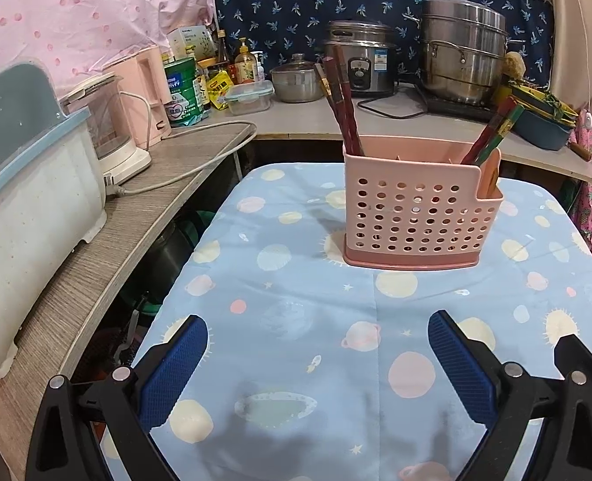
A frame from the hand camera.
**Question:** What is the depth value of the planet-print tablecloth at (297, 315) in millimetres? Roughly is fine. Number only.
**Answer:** 288

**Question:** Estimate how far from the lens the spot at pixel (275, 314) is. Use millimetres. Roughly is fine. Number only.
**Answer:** 291

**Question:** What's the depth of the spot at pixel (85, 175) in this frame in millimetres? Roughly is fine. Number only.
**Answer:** 281

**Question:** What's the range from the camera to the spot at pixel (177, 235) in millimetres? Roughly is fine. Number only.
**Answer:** 562

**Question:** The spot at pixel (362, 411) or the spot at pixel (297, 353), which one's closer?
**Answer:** spot at pixel (362, 411)

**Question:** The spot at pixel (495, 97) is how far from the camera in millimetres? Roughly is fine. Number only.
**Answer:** 587

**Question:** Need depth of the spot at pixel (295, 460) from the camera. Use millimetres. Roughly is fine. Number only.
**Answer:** 176

